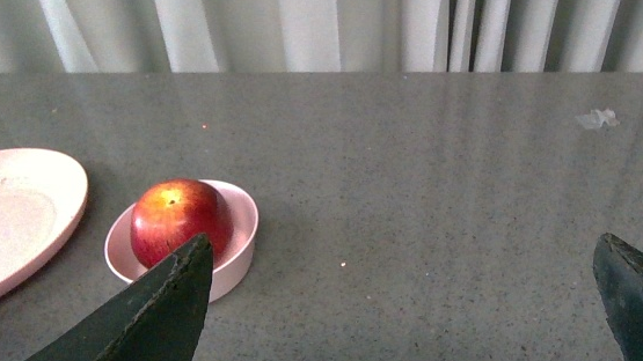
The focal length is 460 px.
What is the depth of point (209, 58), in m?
0.73
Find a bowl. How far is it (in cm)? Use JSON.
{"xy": [229, 270], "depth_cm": 36.4}
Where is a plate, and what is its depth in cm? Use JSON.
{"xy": [38, 183], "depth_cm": 49.0}
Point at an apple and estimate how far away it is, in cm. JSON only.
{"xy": [177, 210], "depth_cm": 34.8}
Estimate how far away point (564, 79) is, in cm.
72.1
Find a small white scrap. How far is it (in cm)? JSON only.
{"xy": [592, 120], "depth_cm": 60.7}
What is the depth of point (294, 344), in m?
0.34
